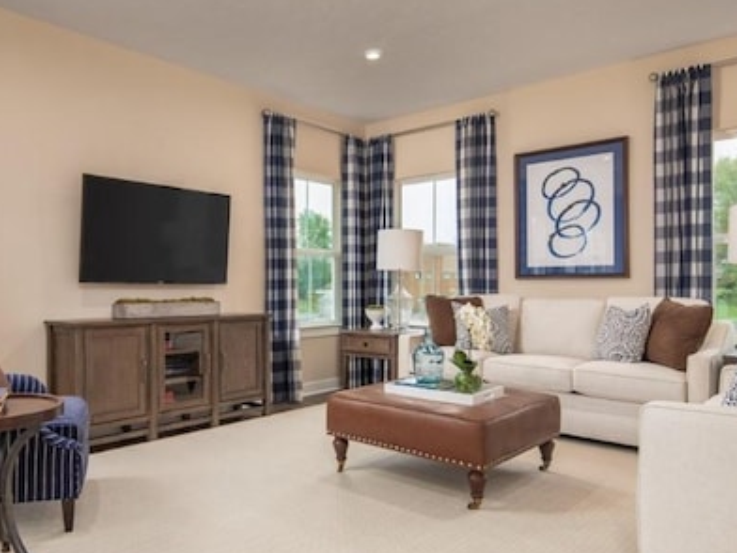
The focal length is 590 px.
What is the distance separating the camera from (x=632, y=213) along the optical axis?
195 inches

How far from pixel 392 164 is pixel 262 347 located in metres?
2.56

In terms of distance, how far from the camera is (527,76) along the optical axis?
518cm

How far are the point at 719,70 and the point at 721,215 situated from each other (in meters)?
1.02

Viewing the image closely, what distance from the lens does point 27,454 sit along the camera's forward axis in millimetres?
2259

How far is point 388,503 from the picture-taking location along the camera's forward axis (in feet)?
9.47

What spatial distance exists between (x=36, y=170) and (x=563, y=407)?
12.8ft

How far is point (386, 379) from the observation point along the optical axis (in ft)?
18.6

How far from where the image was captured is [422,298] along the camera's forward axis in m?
6.22

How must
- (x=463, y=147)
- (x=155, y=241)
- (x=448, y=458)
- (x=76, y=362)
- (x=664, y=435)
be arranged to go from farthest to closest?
1. (x=463, y=147)
2. (x=155, y=241)
3. (x=76, y=362)
4. (x=448, y=458)
5. (x=664, y=435)

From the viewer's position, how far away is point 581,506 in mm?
2952

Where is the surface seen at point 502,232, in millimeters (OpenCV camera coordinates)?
(1192, -398, 5596)

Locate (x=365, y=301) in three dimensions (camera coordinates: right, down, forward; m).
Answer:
(-0.06, 0.27, 6.28)

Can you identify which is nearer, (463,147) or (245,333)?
(245,333)

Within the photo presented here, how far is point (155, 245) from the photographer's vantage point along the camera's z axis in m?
4.34

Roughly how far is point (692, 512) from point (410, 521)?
1091mm

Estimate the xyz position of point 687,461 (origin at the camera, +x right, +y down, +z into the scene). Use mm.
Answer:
(1057, 627, 2138)

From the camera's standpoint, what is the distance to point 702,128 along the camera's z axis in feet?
15.0

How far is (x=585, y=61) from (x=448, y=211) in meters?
1.79

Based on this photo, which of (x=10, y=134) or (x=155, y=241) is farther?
(x=155, y=241)

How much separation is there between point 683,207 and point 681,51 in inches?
45.4

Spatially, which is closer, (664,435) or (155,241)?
(664,435)

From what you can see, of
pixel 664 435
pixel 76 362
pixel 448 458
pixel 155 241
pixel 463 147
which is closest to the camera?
pixel 664 435
